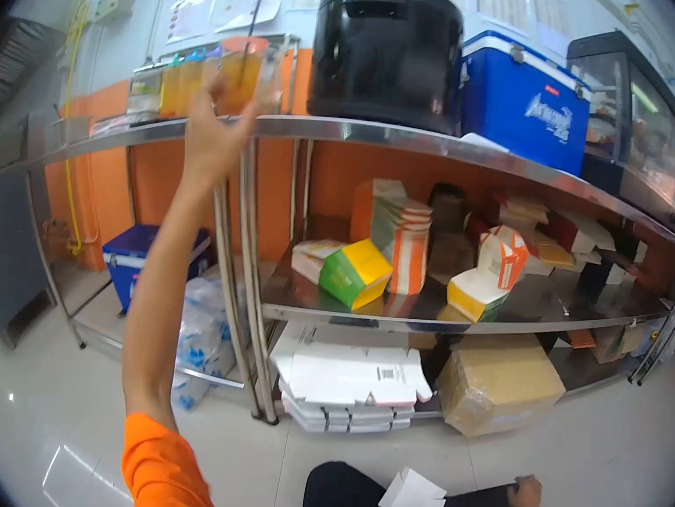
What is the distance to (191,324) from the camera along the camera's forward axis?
72.7cm

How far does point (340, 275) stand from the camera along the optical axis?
54.8 cm

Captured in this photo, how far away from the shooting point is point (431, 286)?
0.949m

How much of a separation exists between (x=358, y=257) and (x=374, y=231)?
0.138 m

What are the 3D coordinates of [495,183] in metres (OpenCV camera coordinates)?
(0.574, -0.255, 0.837)

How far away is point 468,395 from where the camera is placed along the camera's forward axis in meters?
0.575

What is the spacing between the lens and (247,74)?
1.256ft

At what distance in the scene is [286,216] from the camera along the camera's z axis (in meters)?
1.079

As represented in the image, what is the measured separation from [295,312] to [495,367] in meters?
0.573

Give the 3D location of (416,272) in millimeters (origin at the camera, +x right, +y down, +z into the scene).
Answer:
(186, 45, 615)

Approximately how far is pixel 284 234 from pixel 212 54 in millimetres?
730

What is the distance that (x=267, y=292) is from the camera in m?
0.654

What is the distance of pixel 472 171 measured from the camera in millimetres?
870

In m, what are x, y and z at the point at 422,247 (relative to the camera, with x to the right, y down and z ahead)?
(0.195, -0.014, 0.602)

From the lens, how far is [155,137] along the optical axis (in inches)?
39.19

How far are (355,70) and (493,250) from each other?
0.493 meters

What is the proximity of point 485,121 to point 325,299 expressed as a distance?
65.9 centimetres
